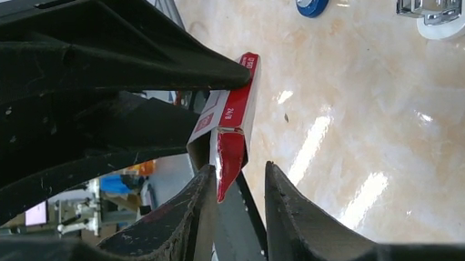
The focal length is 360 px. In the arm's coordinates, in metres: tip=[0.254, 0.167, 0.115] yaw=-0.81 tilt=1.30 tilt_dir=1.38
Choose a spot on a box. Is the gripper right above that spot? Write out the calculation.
Box: at (218, 142)
Where the gripper would land: (241, 171)
Gap right in the picture ≈ 0.000 m
Gap up in the picture ≈ 0.012 m
Picture right, in the arm's axes = (cos(yaw), sin(yaw)) = (cos(-0.81), sin(-0.81)) = (0.689, -0.724)
Picture up, in the arm's axes = (-sin(yaw), cos(yaw)) = (0.724, 0.689)
Move = gap right * picture right + gap up * picture up = 0.000 * (0.689, -0.724) + 0.012 * (0.724, 0.689) = (0.009, 0.008) m
Target = tip + move = (0.254, 0.167) + (0.009, 0.008) = (0.263, 0.175) m
Distance to move = sqrt(0.009^2 + 0.008^2) = 0.012 m
Lined up (within 0.02 m)? 0.012 < 0.02, so yes
